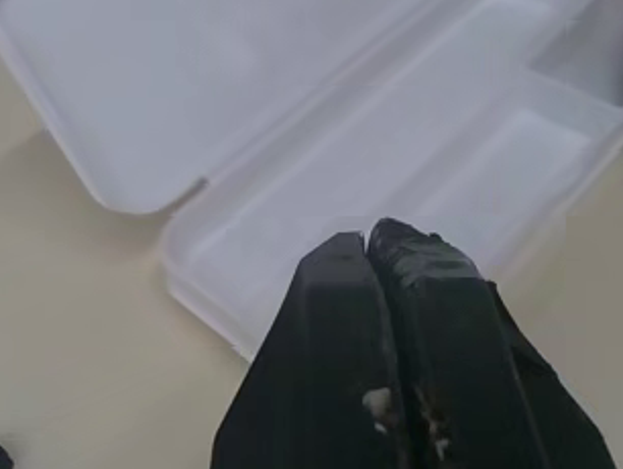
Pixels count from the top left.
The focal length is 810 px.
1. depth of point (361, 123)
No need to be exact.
Maybe 29 cm.
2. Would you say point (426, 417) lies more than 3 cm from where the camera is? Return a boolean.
true
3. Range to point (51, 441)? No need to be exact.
Estimated at 23 cm.
